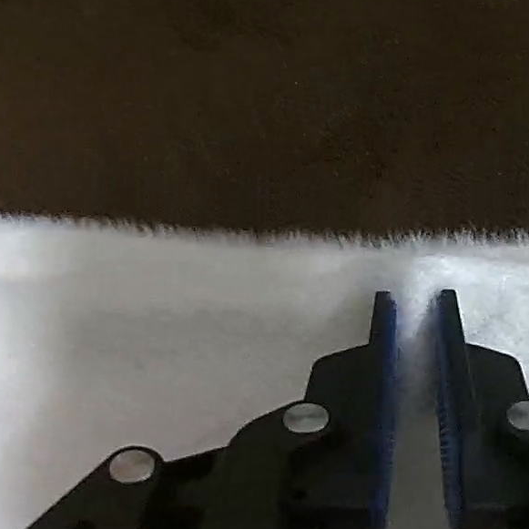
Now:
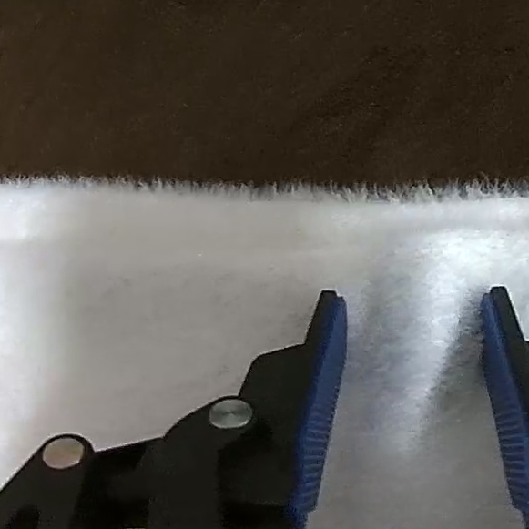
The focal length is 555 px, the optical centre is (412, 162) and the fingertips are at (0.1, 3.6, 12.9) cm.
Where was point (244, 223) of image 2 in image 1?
[245, 265]
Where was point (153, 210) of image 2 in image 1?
[157, 253]
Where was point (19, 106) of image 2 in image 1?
[18, 137]
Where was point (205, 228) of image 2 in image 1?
[208, 270]
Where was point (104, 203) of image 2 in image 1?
[109, 244]
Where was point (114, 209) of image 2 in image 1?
[119, 251]
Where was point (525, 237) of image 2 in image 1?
[506, 264]
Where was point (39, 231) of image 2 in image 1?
[45, 269]
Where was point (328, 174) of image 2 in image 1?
[323, 219]
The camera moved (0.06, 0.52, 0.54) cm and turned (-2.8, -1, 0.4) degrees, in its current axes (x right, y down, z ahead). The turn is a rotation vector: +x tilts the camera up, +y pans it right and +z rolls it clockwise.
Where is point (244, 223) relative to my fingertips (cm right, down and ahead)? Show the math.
Match in image 1: (245, 265)
Lens distortion: too large to triangulate
Estimated depth ~ 14.0 cm
Right of the camera ~ -4.4 cm
Down from the camera ~ 1.6 cm
Offset = (right, down, depth) - fingertips = (-4.4, 1.6, 14.0) - (0.1, 3.6, 12.9) = (-4.5, -2.0, 1.1) cm
Between the fingers? no
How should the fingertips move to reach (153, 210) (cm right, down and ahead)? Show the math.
Match in image 1: (157, 253)
Lens distortion: too large to triangulate
Estimated depth ~ 13.9 cm
Right of the camera ~ -7.1 cm
Down from the camera ~ 1.3 cm
Offset = (right, down, depth) - fingertips = (-7.1, 1.3, 13.9) - (0.1, 3.6, 12.9) = (-7.2, -2.3, 1.0) cm
Between the fingers? no
